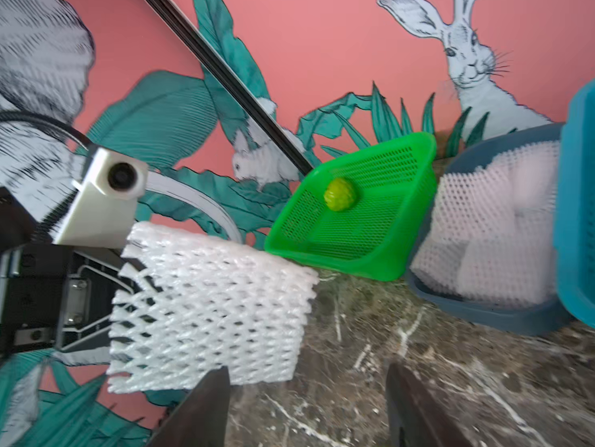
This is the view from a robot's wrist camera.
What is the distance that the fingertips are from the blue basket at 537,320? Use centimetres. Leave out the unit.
26.4
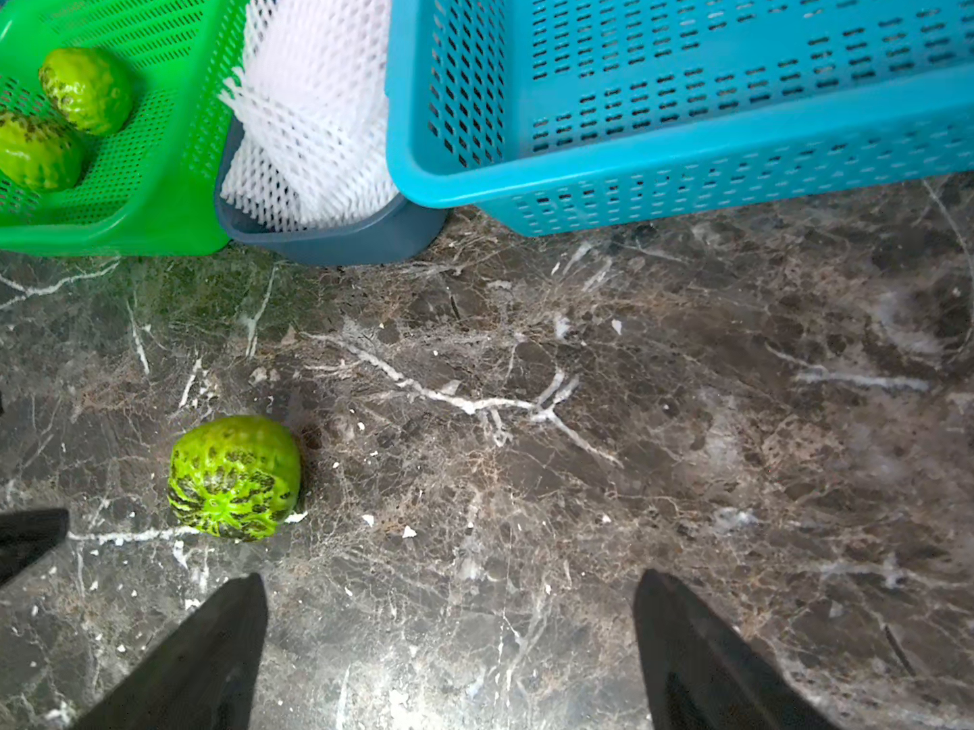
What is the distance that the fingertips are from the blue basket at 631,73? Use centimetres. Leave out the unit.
30.9
